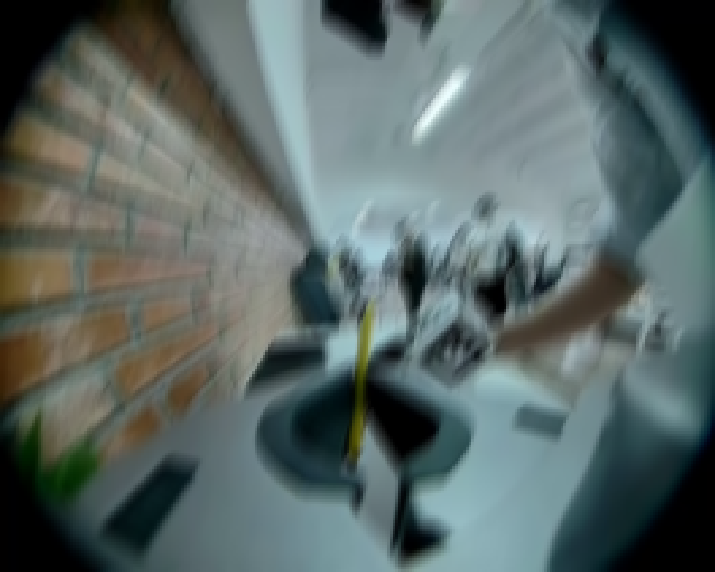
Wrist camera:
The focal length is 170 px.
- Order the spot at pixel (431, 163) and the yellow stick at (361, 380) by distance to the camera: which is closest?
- the yellow stick at (361, 380)
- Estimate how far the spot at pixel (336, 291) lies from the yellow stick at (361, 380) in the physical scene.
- 175.5 centimeters
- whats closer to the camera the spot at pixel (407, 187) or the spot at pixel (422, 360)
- the spot at pixel (422, 360)
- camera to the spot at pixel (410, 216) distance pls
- 407.0 centimeters
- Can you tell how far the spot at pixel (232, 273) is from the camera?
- 37.8 centimeters
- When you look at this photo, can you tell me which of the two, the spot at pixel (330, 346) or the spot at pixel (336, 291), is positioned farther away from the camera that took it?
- the spot at pixel (336, 291)
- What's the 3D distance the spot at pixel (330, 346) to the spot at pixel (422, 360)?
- 41.9 centimeters
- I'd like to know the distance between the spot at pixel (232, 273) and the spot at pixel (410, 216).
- 440.7 centimeters
